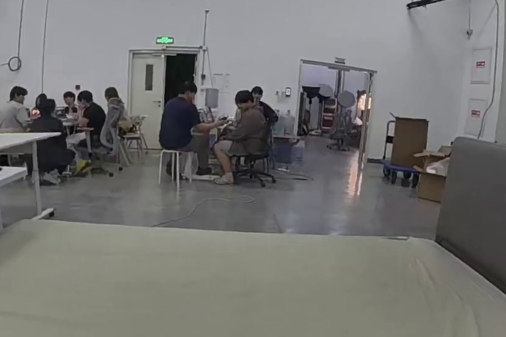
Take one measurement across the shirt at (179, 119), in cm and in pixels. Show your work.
Physical size ≈ 61.2 cm
Edges: (164, 148), (189, 102)
Size in the image = √((189 − 164)² + (148 − 102)²) = 52 px
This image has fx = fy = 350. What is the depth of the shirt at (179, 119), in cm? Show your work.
Depth = focal length × physical size / size in the image = 350 × 61.2 / 52 = 411.9 cm
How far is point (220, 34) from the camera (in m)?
6.367
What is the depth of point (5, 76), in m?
6.030
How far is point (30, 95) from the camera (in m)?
6.254
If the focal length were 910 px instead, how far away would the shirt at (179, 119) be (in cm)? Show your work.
Depth = focal length × physical size / size in the image = 910 × 61.2 / 52 = 1071.0 cm
